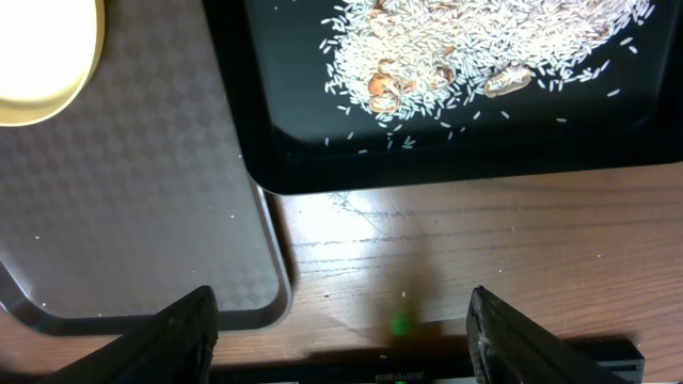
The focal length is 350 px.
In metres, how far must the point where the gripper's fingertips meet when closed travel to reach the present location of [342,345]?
0.272

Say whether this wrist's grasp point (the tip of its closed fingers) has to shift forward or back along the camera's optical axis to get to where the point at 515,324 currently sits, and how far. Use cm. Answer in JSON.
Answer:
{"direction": "back", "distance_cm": 2.4}

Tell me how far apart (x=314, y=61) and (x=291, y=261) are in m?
0.167

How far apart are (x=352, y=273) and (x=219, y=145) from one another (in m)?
0.153

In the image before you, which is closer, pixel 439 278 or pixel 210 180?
pixel 210 180

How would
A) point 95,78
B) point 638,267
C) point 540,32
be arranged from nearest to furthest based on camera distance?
point 540,32 < point 95,78 < point 638,267

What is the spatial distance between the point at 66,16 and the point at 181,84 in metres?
0.081

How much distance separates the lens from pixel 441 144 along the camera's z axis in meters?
0.241

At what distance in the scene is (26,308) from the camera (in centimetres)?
35.0

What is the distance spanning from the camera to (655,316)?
0.949 ft

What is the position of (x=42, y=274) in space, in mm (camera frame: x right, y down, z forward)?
(-288, 82, 334)

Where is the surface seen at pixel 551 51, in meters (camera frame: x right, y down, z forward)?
(0.129, -0.084, 0.207)

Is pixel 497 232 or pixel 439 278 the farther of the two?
pixel 439 278

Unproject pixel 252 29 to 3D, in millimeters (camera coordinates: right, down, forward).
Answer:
(-55, -103, 221)

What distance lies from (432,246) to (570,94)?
143 millimetres

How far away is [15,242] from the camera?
31.9cm

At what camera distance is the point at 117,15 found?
22.6 centimetres

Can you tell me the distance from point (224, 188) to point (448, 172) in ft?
0.554

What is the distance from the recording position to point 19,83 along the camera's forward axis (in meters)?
0.248

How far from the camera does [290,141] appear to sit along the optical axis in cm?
25.1

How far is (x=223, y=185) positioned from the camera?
272 mm

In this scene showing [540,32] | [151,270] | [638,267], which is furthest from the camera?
[151,270]

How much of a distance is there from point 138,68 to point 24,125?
9.9 cm

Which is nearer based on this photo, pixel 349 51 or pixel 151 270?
pixel 349 51

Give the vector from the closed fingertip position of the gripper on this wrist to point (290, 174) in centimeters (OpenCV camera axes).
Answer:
(-3.3, -4.6, 15.0)

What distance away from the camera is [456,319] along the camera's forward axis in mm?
312

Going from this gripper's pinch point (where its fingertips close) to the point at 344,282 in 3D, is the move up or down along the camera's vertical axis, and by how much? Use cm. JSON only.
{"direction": "down", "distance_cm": 4.6}
